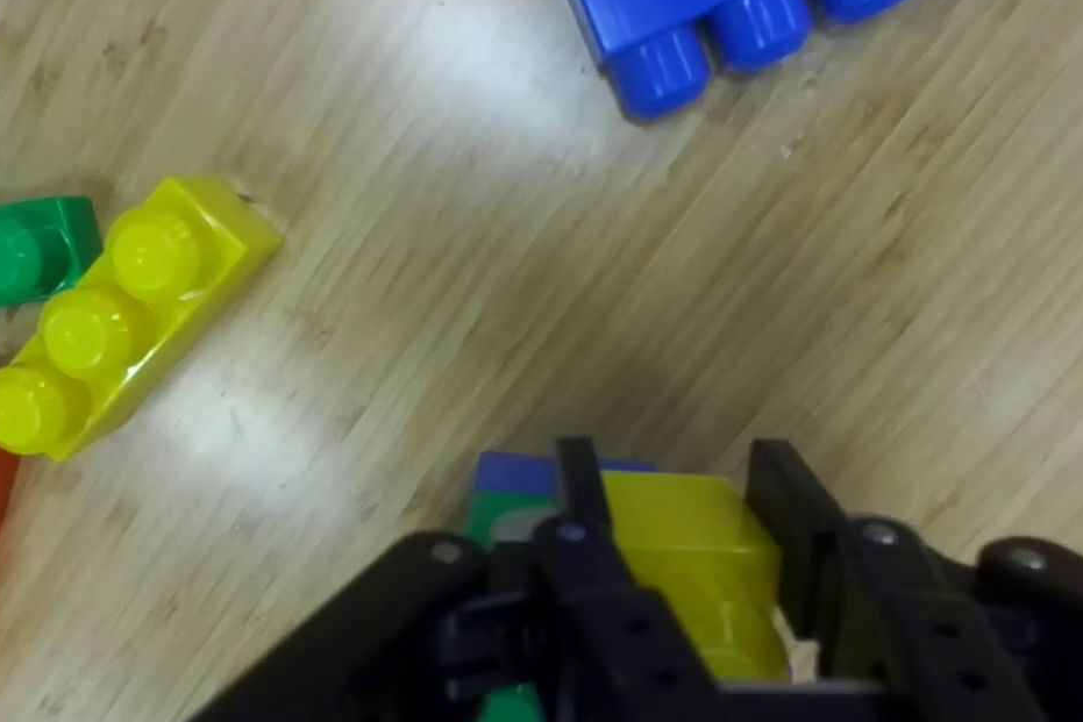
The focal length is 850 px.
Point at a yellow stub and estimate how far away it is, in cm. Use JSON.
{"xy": [189, 243], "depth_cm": 23.5}
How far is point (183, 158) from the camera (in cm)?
28.1
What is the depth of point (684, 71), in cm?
24.6
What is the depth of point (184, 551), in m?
0.315
